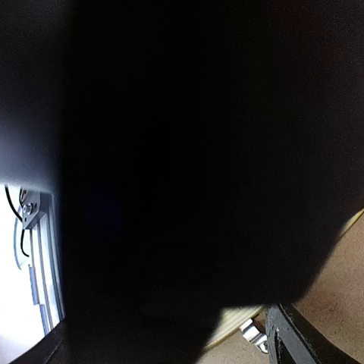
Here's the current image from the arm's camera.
Of the two, the small metal clip located at 252,331 and pixel 24,234, which is closest to the camera?
Of the small metal clip located at 252,331 and pixel 24,234, the one in front from the camera's view is the small metal clip located at 252,331.
What is the distance between the camera and pixel 61,143?
From where the picture was taken, pixel 61,143 is about 3.5 cm away.
Is it pixel 245,330 or pixel 335,313 that's farther from the camera?
Between pixel 245,330 and pixel 335,313, the more distant from the lens is pixel 245,330.
Guess how far pixel 312,299 is from the lens.
The distance between the camera and pixel 312,299 comes out to 9.7 cm.
